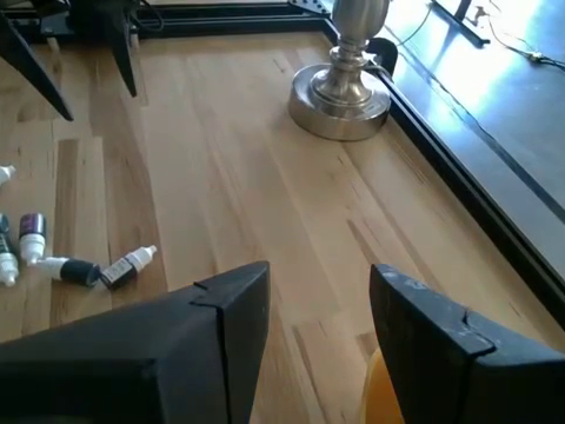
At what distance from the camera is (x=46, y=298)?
0.301 m

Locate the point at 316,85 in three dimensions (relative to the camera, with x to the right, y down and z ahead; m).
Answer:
(0.042, -0.158, 0.475)

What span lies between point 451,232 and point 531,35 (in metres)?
3.222

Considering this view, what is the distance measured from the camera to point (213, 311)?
0.213ft

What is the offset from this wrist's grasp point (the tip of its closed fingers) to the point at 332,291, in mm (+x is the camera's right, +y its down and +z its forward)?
(31, 51, 224)

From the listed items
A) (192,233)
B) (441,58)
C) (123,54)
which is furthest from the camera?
(441,58)

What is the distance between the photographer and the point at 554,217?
163.2cm

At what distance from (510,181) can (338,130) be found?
5.358ft

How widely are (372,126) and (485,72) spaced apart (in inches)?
95.75

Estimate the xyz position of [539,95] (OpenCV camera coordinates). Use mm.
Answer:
(1583, -714, 2295)

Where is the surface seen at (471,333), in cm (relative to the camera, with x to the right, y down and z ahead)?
(3.2, 2.1, 6.4)

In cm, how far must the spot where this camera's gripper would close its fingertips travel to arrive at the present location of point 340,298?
23.0

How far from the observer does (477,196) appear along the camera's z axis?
40.6cm

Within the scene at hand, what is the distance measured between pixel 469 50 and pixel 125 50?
2.918m

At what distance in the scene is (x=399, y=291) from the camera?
0.274ft

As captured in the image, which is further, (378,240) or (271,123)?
(271,123)

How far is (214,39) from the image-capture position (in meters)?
0.599

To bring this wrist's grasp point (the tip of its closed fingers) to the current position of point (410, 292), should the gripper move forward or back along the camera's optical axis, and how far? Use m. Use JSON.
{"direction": "back", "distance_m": 0.025}

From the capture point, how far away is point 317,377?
28.4 centimetres

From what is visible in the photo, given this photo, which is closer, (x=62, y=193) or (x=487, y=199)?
(x=62, y=193)

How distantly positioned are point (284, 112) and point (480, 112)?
2012mm

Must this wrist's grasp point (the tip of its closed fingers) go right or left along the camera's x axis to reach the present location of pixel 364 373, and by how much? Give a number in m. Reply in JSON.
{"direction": "right", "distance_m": 0.050}

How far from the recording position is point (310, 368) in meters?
0.288

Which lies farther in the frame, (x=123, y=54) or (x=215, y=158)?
(x=215, y=158)

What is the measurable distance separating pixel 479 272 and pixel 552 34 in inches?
134.28

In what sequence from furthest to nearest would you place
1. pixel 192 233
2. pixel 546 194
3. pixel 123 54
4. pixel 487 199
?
pixel 546 194 → pixel 487 199 → pixel 192 233 → pixel 123 54

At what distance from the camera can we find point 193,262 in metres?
0.337
